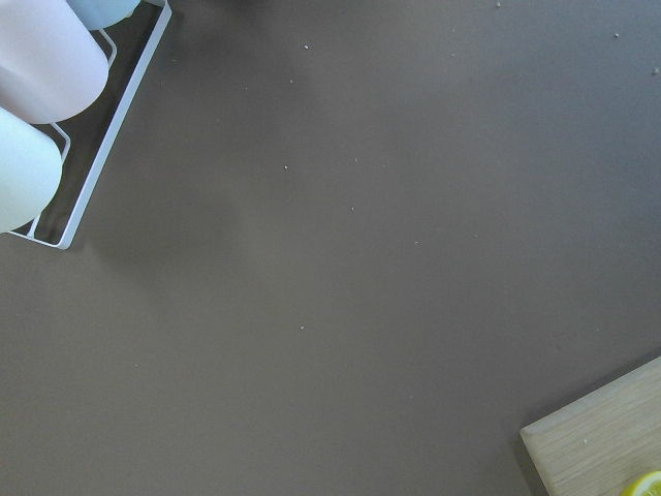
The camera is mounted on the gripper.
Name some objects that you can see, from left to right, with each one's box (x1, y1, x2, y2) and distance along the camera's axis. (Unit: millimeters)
1. light blue cup: [0, 107, 62, 233], 285 mm
2. white cup: [0, 0, 108, 124], 284 mm
3. wooden cutting board: [521, 358, 661, 496], 366 mm

